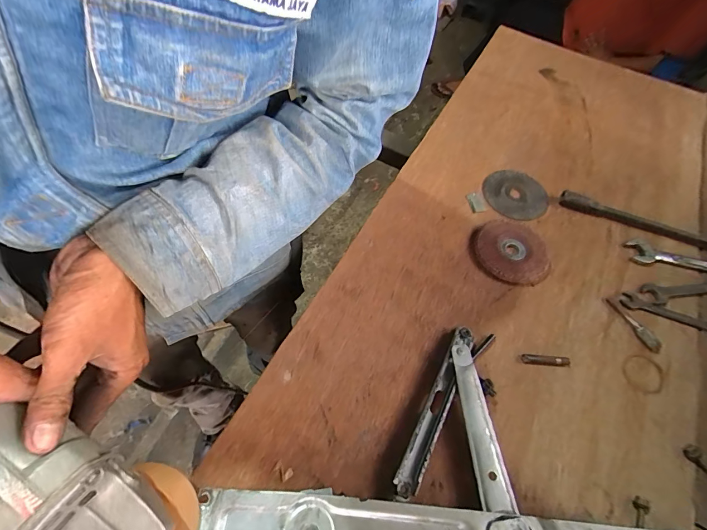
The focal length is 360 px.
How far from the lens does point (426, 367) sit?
357mm

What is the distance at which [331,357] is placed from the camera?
357mm

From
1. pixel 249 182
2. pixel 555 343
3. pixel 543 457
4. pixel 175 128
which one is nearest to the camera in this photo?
pixel 175 128

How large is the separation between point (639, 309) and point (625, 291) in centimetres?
2.6

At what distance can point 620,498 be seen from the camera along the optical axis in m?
0.30

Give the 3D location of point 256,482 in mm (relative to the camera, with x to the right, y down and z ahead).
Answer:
(-80, 181, 297)

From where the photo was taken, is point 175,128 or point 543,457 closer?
point 175,128

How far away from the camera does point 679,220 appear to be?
1.518 feet

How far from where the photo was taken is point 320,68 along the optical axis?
28.7cm

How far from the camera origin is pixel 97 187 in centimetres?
28.9

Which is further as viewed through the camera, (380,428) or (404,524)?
(380,428)

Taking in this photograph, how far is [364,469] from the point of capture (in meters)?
0.30

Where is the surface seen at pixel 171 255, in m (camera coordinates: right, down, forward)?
(-0.130, -0.007, 0.255)

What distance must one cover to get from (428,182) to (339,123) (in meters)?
0.21

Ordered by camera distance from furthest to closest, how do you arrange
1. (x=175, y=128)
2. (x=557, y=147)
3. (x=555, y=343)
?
(x=557, y=147), (x=555, y=343), (x=175, y=128)

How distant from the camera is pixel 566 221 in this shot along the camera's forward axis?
45.7 centimetres

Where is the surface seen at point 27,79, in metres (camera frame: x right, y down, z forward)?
(-0.180, -0.102, 0.197)

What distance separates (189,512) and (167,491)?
0.072 feet

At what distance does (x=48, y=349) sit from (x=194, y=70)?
0.619 feet

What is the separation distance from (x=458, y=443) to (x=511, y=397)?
0.231ft

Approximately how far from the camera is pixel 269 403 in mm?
328

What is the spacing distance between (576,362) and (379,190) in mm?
1433

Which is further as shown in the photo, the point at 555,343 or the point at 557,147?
the point at 557,147
